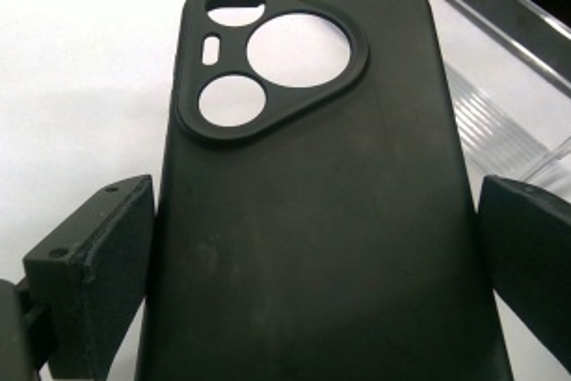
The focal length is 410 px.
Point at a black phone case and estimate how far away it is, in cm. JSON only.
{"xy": [320, 315], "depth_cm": 8.2}
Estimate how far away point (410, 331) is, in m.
0.080
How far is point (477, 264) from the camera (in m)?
0.086
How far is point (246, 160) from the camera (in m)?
0.096
